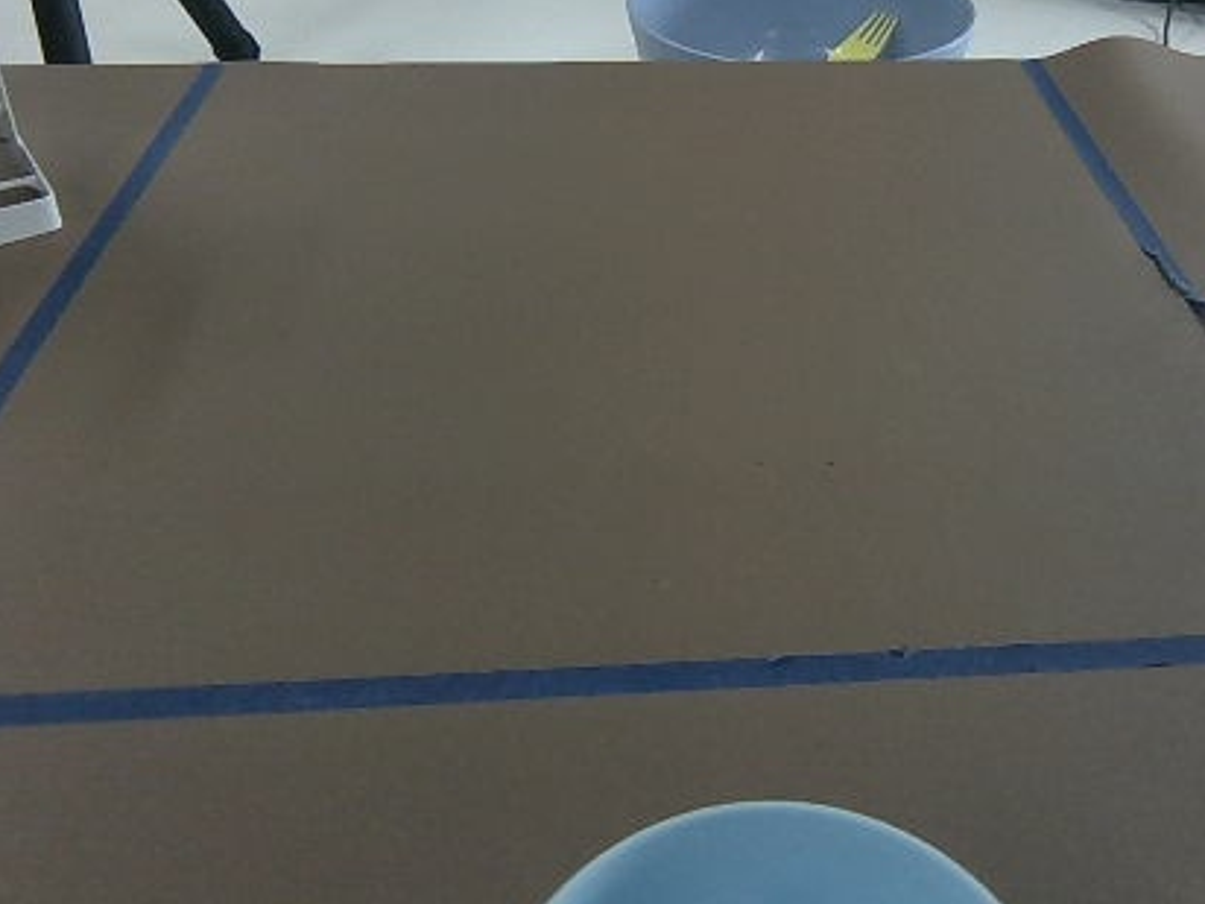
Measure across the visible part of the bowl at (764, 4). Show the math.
Real size ≈ 19.7 cm
Edge pixels: (627, 4), (972, 4)
Apparent size = 972 - 627 = 345 px
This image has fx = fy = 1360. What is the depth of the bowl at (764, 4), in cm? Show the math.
Depth = focal length · real size / apparent size = 1360 · 19.7 / 345 = 77.7 cm
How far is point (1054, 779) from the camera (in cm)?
31.5
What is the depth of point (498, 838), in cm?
29.7
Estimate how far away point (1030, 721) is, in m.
0.329
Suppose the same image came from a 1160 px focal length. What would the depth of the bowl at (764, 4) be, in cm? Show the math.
Depth = focal length · real size / apparent size = 1160 · 19.7 / 345 = 66.2 cm
